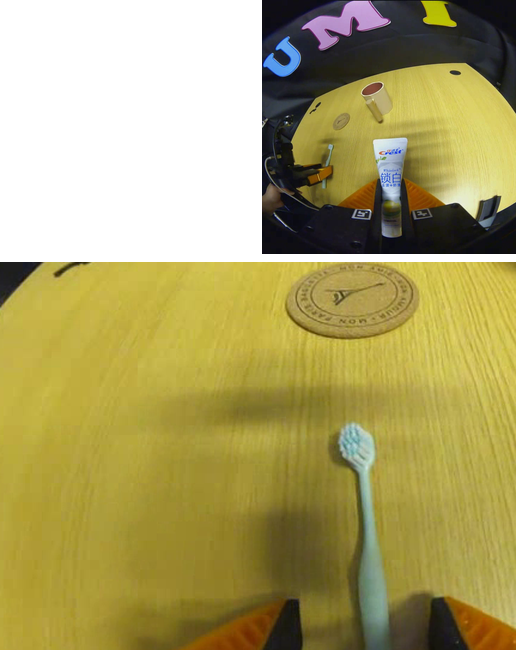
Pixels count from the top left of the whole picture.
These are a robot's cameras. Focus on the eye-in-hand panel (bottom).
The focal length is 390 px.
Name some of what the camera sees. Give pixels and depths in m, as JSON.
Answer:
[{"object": "wooden desktop", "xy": [104, 483], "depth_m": 0.204}, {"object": "pale toothbrush", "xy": [369, 591], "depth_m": 0.138}, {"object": "round cork coaster", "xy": [352, 299], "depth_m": 0.231}]

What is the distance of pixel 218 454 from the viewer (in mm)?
195

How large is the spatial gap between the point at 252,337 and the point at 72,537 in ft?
0.57

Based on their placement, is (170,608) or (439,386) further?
(439,386)

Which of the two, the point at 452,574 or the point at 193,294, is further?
the point at 193,294

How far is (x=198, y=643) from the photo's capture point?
4.53 inches

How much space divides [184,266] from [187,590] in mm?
302

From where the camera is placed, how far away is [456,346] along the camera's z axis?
0.19m

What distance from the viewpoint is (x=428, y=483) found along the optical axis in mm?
159

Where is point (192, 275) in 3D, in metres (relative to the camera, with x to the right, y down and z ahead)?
(-0.067, -0.172, 0.298)

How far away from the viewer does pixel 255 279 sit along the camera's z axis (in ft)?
0.89

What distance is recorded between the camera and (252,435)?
19.5 cm

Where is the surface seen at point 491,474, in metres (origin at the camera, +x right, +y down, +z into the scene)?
(0.106, 0.010, 0.152)

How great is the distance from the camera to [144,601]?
165 millimetres

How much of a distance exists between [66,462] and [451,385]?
0.23 meters

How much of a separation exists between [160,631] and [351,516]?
107 millimetres

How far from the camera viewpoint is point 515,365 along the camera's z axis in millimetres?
177

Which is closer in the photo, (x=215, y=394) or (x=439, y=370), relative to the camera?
(x=439, y=370)
